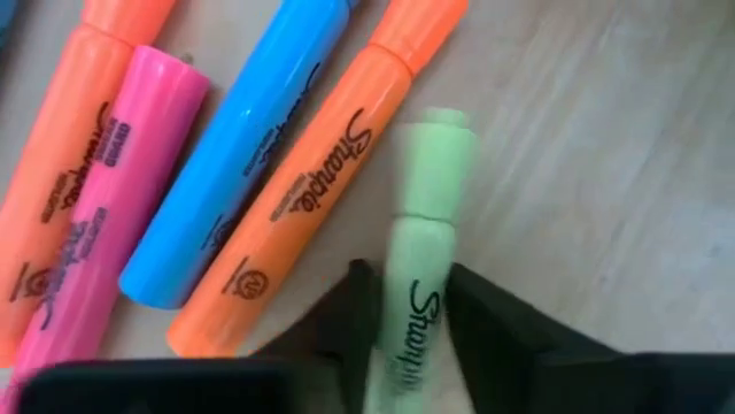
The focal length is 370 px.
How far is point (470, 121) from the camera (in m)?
0.094
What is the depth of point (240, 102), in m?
0.091
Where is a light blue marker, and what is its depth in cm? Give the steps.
Position in the image: (187, 231)
Edges: (208, 128), (266, 162)
Span in pixels = √((266 − 208)² + (162 − 128)²) = 67 px
True span ≈ 1.6 cm
Depth = focal length × true span / span in pixels = 370 × 1.6 / 67 = 8.8 cm
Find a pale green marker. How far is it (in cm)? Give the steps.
Position in the image: (440, 139)
Edges: (388, 255), (449, 267)
Span in pixels = √((449 − 388)² + (267 − 255)²) = 62 px
True span ≈ 1.5 cm
Depth = focal length × true span / span in pixels = 370 × 1.5 / 62 = 9.0 cm
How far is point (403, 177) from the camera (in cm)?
9.2
